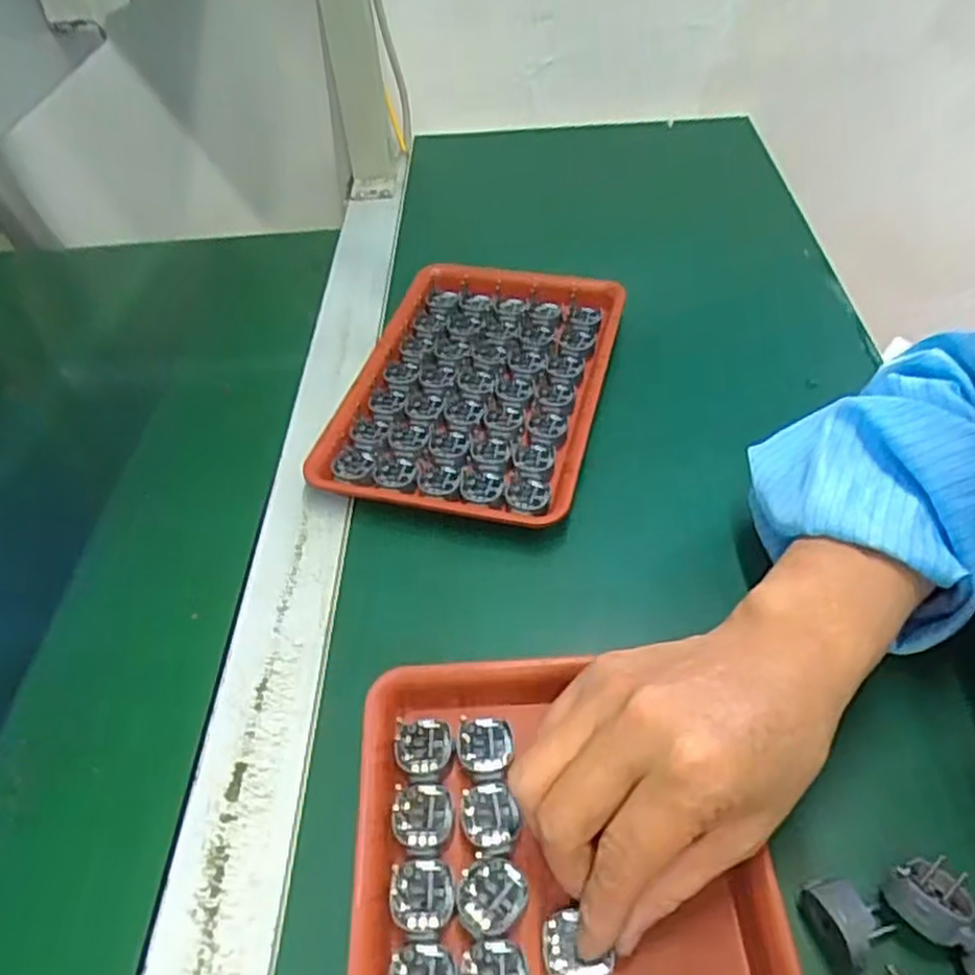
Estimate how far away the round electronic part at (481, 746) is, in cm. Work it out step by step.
Edge pixels: (485, 717), (485, 776)
Actual span ~ 2.6 cm
Apparent span = 776 - 717 = 59 px
Focal length ~ 770 px
Depth = focal length * actual span / apparent span = 770 * 2.6 / 59 = 33.9 cm
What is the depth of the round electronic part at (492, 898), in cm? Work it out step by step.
Edge pixels: (493, 857), (493, 938)
Actual span ~ 3.1 cm
Apparent span = 938 - 857 = 81 px
Depth = focal length * actual span / apparent span = 770 * 3.1 / 81 = 29.5 cm
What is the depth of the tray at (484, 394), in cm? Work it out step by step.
Edge pixels: (312, 446), (575, 491)
Actual span ~ 17.6 cm
Apparent span = sqrt((575 - 312)**2 + (491 - 446)**2) = 267 px
Depth = focal length * actual span / apparent span = 770 * 17.6 / 267 = 50.8 cm
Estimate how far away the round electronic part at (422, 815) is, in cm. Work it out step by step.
Edge pixels: (422, 783), (422, 855)
Actual span ~ 3.0 cm
Apparent span = 855 - 783 = 72 px
Depth = focal length * actual span / apparent span = 770 * 3.0 / 72 = 32.1 cm
